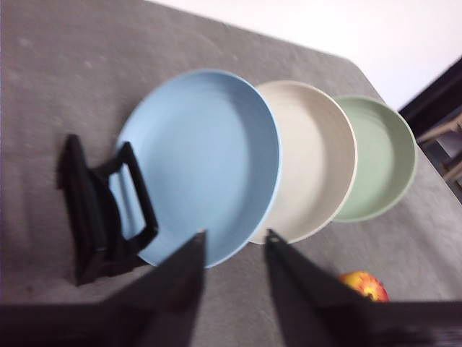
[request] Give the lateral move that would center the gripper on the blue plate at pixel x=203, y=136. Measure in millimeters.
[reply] left 35 mm
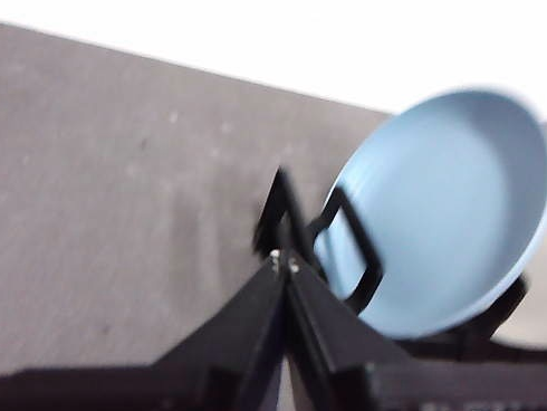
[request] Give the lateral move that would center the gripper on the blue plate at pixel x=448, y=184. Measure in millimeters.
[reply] right 129 mm
